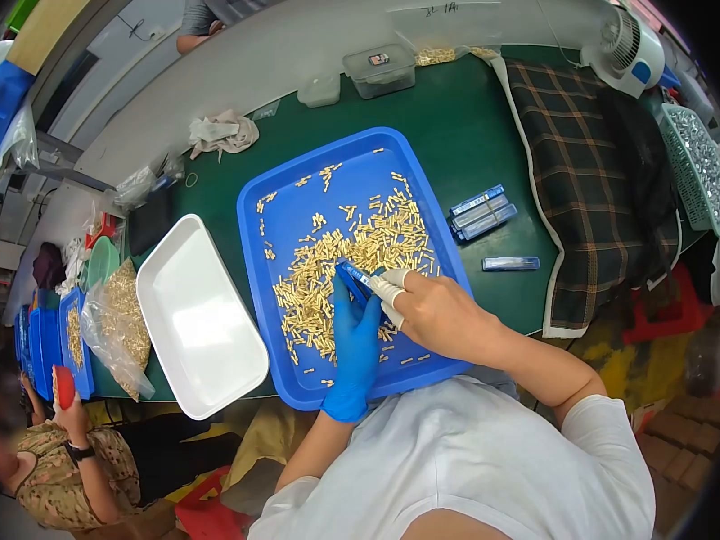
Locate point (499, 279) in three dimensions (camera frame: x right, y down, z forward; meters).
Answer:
(0.205, 0.012, 0.366)

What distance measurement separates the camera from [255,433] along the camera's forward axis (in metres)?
0.726

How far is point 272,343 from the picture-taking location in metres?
0.386

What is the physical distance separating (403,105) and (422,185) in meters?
0.197

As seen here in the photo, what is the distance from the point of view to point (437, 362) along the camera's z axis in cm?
36.1

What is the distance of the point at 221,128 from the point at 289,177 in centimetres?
20.8

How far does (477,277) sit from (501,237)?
7.4 centimetres

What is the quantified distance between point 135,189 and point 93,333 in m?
0.347

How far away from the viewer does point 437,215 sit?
0.372 m

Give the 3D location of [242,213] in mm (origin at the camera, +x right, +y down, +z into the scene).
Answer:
(-197, -98, 433)

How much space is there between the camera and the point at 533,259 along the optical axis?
13.89 inches

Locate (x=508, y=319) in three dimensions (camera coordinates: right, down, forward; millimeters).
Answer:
(219, 69, 357)

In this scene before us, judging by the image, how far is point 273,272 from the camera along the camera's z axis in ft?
1.418

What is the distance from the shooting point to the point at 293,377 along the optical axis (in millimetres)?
392

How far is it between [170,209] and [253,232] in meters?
0.250

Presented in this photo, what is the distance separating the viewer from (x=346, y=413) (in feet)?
0.964

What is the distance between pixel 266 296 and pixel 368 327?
0.189m

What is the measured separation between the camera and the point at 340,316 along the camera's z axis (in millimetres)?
309
